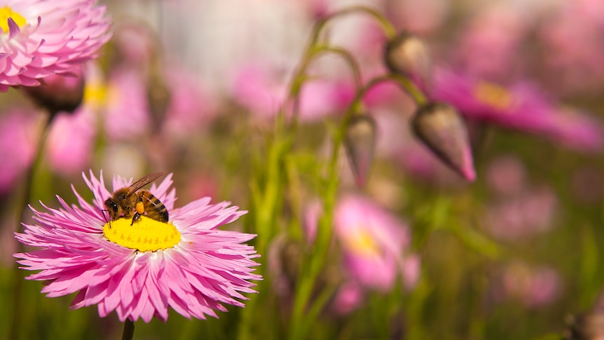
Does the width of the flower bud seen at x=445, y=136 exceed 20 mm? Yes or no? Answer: No.
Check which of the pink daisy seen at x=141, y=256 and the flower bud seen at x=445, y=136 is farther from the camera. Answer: The flower bud.
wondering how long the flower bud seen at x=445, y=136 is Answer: 20 mm.
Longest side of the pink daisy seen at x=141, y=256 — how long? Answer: 39 mm.
